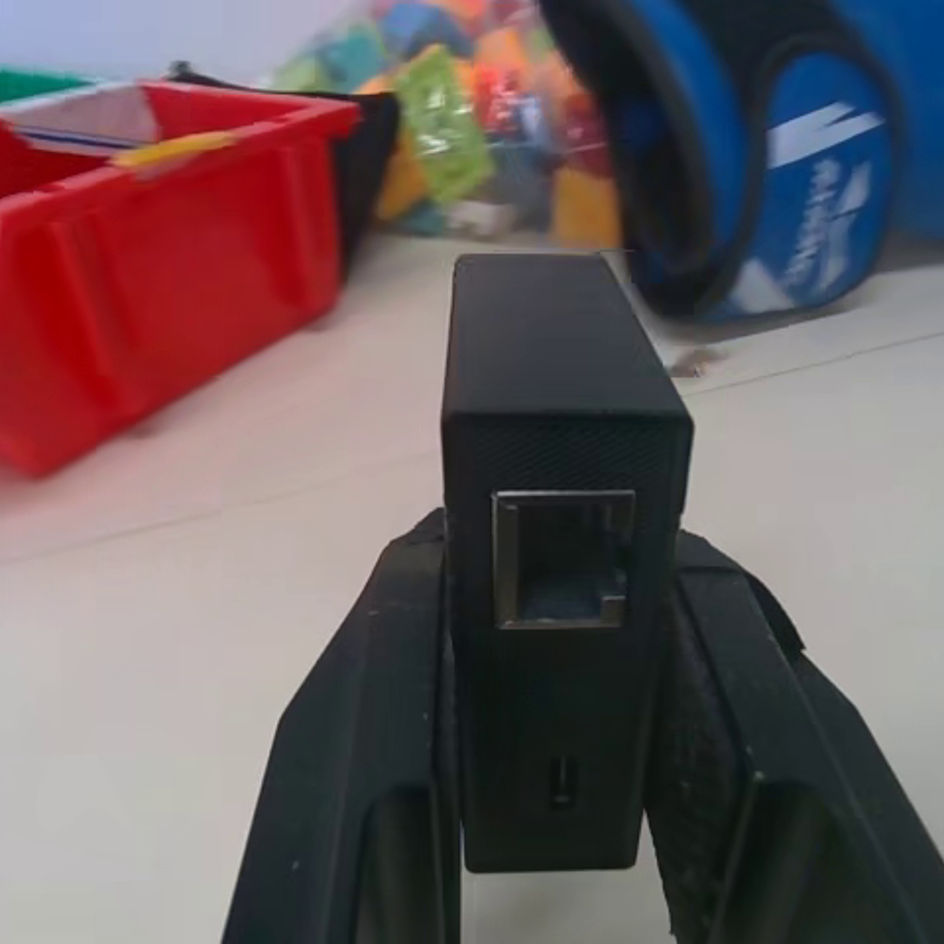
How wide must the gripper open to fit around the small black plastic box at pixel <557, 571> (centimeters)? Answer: That'd be about 1.9 cm.
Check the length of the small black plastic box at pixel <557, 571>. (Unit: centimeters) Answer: Maybe 7.1 cm.
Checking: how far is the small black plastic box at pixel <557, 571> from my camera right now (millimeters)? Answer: The depth is 68 mm.
